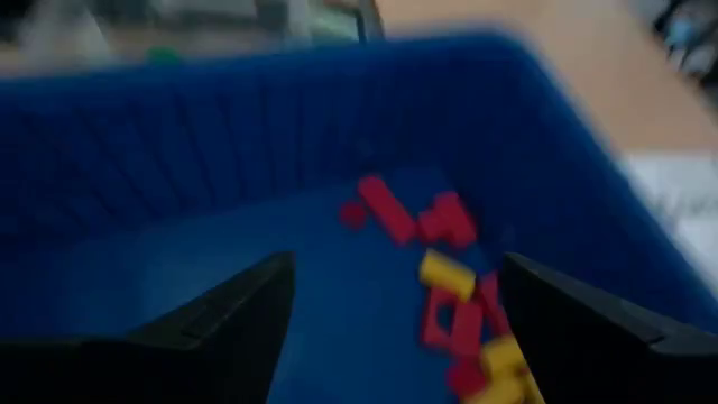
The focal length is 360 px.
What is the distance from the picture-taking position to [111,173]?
30.6 centimetres

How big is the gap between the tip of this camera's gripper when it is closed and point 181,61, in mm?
236

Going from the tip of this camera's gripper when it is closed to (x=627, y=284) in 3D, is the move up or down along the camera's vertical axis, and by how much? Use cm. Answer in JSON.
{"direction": "down", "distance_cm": 4.4}

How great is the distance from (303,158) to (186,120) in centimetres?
13.7

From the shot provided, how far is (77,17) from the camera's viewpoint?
1.268ft

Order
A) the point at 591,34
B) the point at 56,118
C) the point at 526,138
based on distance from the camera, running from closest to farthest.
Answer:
the point at 56,118 < the point at 526,138 < the point at 591,34

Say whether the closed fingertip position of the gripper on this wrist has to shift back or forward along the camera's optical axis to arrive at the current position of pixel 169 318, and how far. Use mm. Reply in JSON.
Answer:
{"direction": "back", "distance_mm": 46}

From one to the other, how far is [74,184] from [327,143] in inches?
8.97

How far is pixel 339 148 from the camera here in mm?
402

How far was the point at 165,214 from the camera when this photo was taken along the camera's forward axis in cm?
39.6

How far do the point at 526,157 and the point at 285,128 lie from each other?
0.754ft

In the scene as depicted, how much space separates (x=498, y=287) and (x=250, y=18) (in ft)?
1.763

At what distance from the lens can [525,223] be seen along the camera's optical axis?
0.363 metres

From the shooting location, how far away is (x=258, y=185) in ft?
1.349

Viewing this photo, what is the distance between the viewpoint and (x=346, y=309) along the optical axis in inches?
15.71

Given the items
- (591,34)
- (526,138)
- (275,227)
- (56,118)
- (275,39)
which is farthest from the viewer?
(591,34)

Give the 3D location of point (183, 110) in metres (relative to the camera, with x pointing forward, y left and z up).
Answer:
(0.276, 0.137, 0.071)

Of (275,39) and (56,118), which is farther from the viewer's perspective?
(275,39)

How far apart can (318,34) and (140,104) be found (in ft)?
1.306

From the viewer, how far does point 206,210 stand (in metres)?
0.415

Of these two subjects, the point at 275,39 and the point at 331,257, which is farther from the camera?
the point at 275,39

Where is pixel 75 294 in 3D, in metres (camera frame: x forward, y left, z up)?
(0.358, 0.287, -0.091)

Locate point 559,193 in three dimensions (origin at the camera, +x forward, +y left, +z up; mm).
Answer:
(318, -173, 9)

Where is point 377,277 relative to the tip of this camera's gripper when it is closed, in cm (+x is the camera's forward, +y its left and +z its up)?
(31.1, -0.6, -6.7)

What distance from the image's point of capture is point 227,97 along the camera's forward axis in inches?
11.10

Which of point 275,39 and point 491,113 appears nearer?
point 491,113

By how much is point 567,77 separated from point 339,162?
1.905 ft
